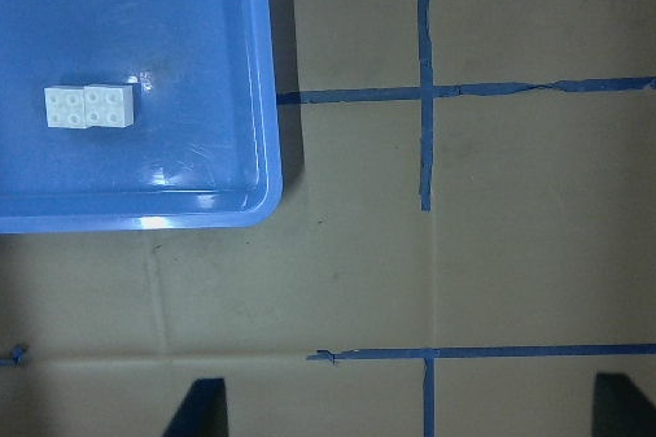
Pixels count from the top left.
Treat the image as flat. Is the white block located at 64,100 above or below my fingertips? above
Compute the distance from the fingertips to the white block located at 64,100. ~42.7 centimetres
